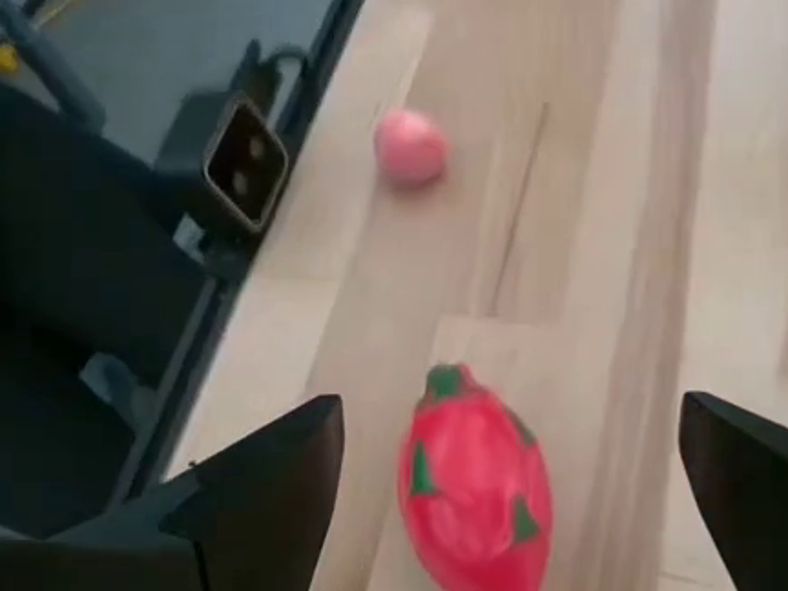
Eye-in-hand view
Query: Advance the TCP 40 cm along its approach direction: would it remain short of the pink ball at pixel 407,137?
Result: No.
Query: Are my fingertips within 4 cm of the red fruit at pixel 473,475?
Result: No.
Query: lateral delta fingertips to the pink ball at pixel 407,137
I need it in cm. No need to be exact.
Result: 3 cm to the left.
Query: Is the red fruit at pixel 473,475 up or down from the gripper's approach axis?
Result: Shift down.
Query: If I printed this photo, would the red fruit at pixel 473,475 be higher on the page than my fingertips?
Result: No.
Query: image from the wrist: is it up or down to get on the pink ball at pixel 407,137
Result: Up, in its own frame.
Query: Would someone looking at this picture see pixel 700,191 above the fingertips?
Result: Yes.
